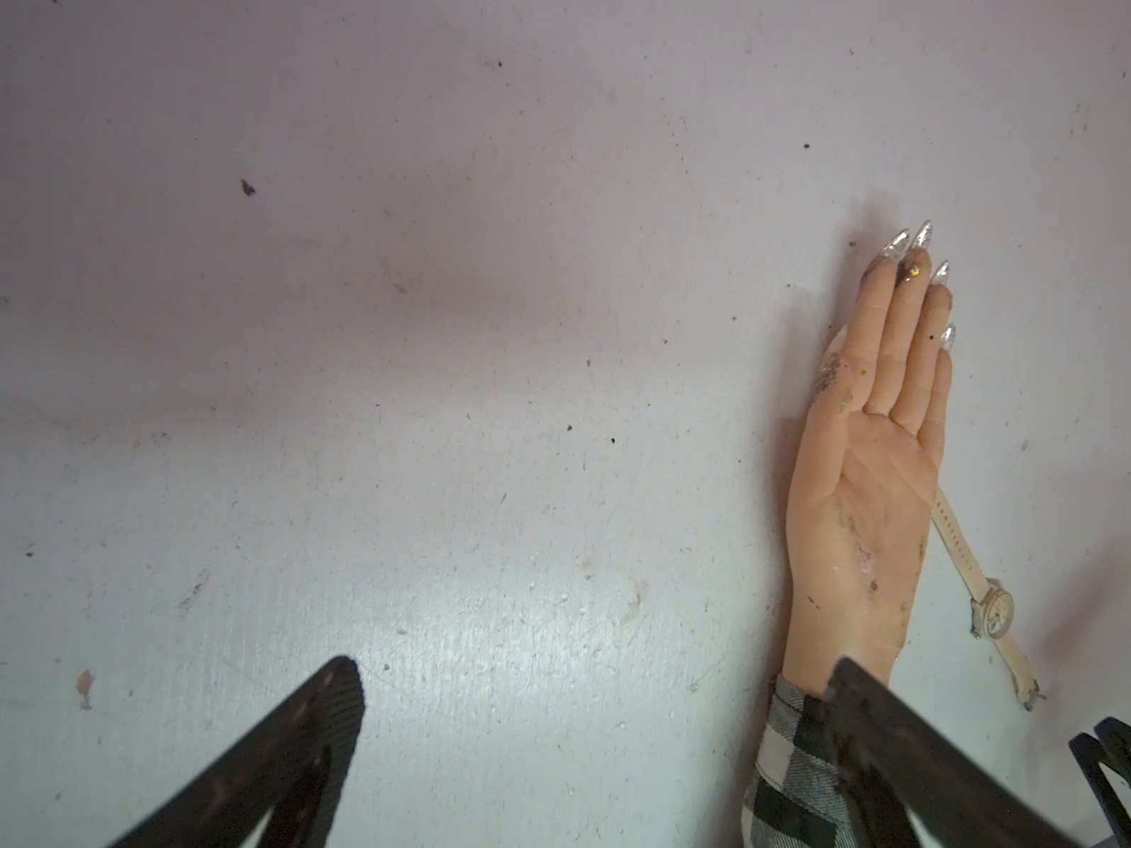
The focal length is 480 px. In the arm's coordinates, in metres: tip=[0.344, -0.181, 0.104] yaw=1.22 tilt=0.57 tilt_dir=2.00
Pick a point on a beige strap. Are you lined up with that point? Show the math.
Beige strap: pixel (990, 596)
Spot straight below the gripper: (485, 546)
Error right in the picture: about 0.322 m
Error up in the picture: about -0.076 m
Picture right, in the arm's axes = (cos(yaw), sin(yaw)) = (cos(1.22), sin(1.22)) = (0.344, 0.939)
Picture up, in the arm's axes = (-sin(yaw), cos(yaw)) = (-0.939, 0.344)
Move = error right * picture right + error up * picture up = 0.322 * (0.344, 0.939) + (-0.076) * (-0.939, 0.344) = (0.182, 0.276) m
New position = tip + move = (0.344, -0.181) + (0.182, 0.276) = (0.526, 0.095) m
Distance to move = sqrt(0.182^2 + 0.276^2) = 0.331 m
Lined up (within 0.02 m)? 0.331 >= 0.02, so no
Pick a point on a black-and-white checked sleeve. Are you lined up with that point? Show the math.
Black-and-white checked sleeve: pixel (792, 799)
Spot straight below the gripper: (485, 546)
Error right in the picture: about 0.123 m
Error up in the picture: about -0.114 m
Picture right, in the arm's axes = (cos(yaw), sin(yaw)) = (cos(1.22), sin(1.22)) = (0.344, 0.939)
Picture up, in the arm's axes = (-sin(yaw), cos(yaw)) = (-0.939, 0.344)
Move = error right * picture right + error up * picture up = 0.123 * (0.344, 0.939) + (-0.114) * (-0.939, 0.344) = (0.149, 0.076) m
New position = tip + move = (0.344, -0.181) + (0.149, 0.076) = (0.493, -0.105) m
Distance to move = sqrt(0.149^2 + 0.076^2) = 0.167 m
Lined up (within 0.02 m)? 0.167 >= 0.02, so no
